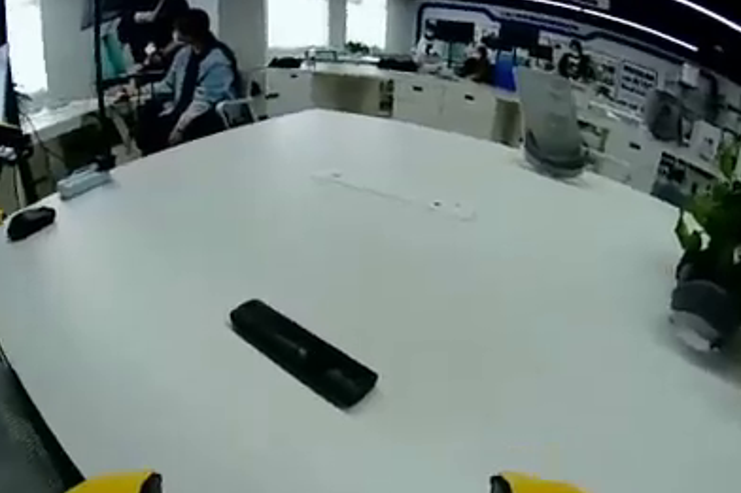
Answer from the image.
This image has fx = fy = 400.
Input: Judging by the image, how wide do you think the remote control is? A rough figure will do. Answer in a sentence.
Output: The real width of the remote control is roughly 41 mm.
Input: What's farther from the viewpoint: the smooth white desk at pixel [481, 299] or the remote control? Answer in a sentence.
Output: Of the smooth white desk and the remote control, the more remote from the camera is the smooth white desk.
